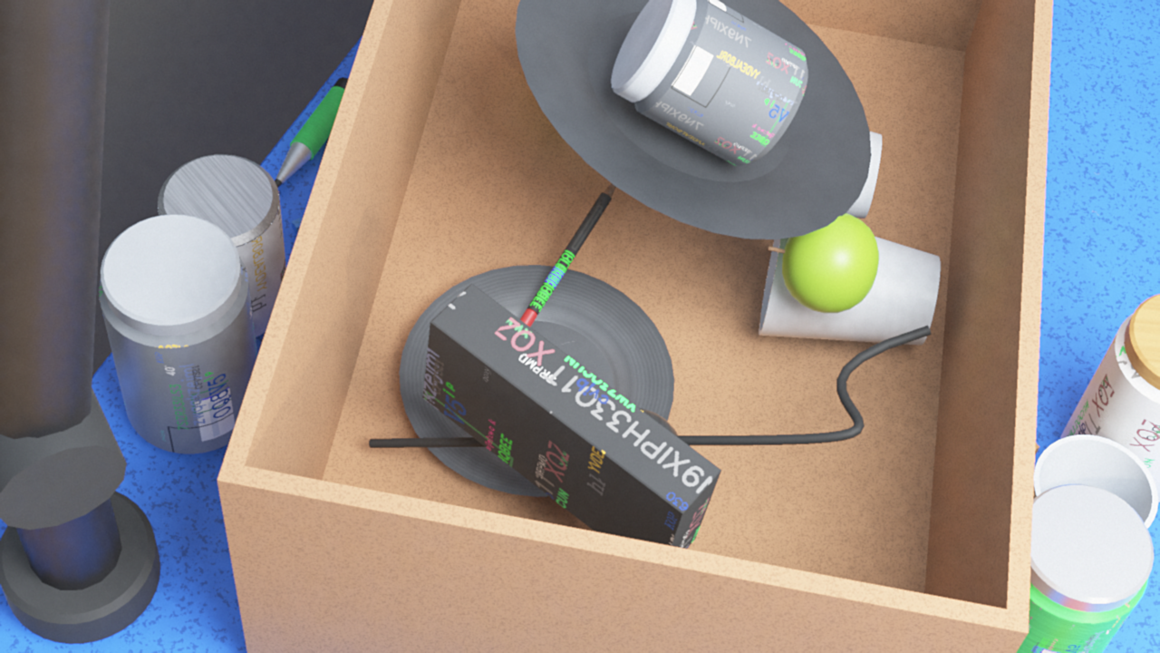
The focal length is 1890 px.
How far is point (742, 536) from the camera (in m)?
1.173
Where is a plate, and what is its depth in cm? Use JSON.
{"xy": [675, 165], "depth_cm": 113.5}
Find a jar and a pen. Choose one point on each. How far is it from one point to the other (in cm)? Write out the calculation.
Jar: at (711, 76), depth ~ 108.6 cm
Pen: at (567, 256), depth ~ 125.2 cm
Difference in the image plane ~ 12.8 cm
Depth difference = 125.2 - 108.6 = 16.6 cm
Straight-line distance = sqrt(difference in the image plane**2 + depth difference**2) = sqrt(12.8**2 + 16.6**2) = 21.0 cm
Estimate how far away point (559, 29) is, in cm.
115.6
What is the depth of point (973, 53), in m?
1.373
